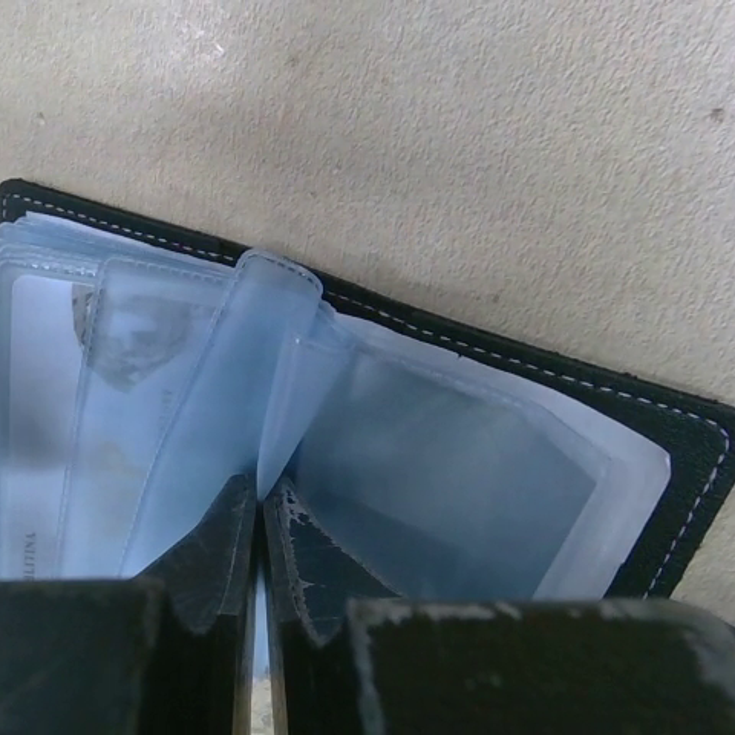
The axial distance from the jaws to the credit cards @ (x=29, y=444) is 1.1 centimeters.
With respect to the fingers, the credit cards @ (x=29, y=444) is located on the left.
